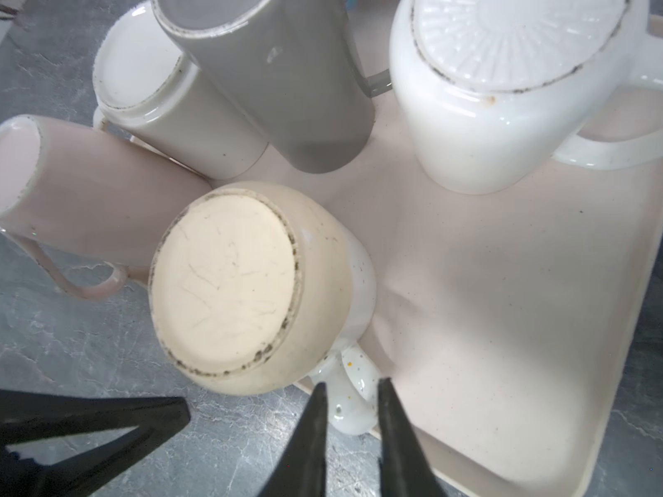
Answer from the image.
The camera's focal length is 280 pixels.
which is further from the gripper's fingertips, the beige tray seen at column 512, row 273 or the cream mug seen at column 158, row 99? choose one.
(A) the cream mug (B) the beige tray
(A)
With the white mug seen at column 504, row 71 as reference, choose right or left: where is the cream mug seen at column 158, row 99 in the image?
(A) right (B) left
(B)
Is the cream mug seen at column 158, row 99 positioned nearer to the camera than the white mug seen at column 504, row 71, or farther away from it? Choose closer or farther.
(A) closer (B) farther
(B)
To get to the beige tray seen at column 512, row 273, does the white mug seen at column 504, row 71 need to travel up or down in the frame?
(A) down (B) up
(A)
